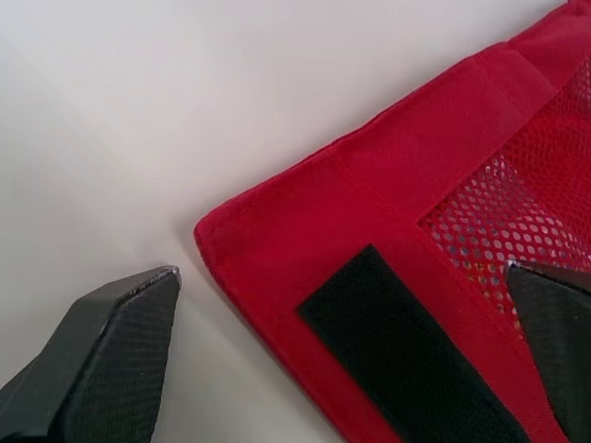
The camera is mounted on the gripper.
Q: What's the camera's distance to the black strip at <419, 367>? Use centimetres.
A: about 10.4 cm
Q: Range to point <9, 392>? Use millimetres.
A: about 61 mm
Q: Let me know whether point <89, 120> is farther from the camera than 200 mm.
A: no
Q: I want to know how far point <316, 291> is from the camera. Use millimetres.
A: about 107 mm
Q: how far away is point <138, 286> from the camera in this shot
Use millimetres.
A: about 80 mm
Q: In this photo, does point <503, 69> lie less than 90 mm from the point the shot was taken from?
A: no
